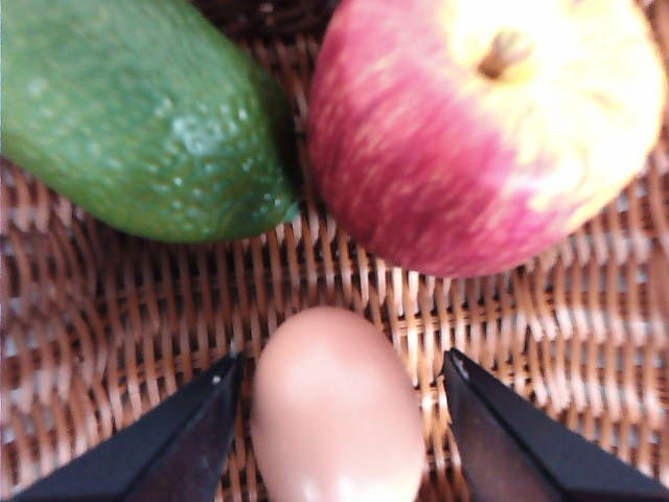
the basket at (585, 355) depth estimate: 5 in
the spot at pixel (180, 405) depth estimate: 4 in
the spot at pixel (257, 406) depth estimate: 5 in
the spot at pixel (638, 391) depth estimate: 5 in
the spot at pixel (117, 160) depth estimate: 4 in
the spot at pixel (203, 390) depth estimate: 4 in
